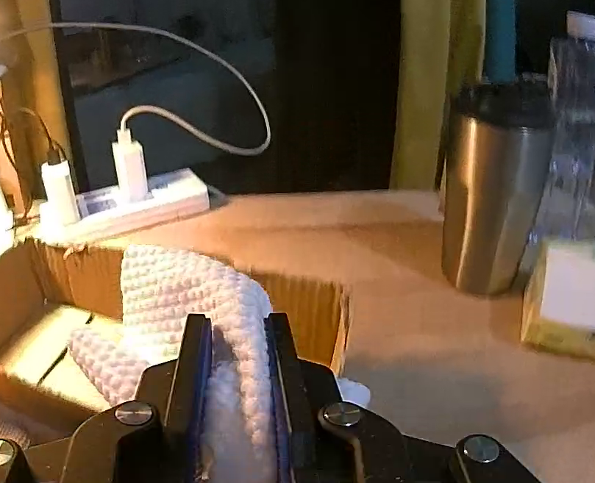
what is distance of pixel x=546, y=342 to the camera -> 30.2cm
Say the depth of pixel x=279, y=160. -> 94.5cm
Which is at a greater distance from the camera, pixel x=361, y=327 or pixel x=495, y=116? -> pixel x=361, y=327
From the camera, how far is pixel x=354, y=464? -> 6.8cm
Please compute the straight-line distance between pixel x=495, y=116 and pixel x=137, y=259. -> 26.0cm
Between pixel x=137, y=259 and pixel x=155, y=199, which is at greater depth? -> pixel x=155, y=199
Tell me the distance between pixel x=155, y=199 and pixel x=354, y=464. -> 44.7cm
